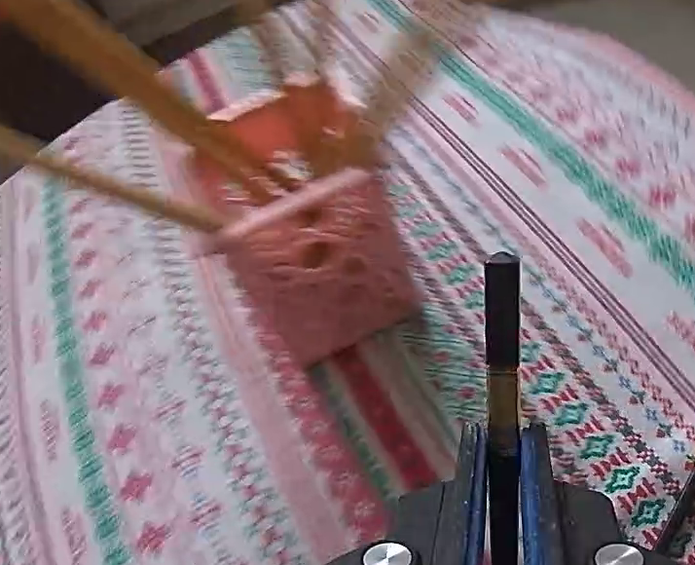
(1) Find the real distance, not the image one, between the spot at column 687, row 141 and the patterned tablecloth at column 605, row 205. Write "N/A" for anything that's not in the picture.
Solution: 73 mm
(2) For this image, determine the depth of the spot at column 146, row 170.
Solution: 389 mm
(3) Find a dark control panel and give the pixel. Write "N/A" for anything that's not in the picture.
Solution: N/A
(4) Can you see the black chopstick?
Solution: yes
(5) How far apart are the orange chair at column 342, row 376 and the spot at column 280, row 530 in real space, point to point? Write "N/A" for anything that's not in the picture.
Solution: N/A
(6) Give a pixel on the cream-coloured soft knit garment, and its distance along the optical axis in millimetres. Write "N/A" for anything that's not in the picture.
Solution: N/A
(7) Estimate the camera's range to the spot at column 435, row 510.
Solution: 94 mm
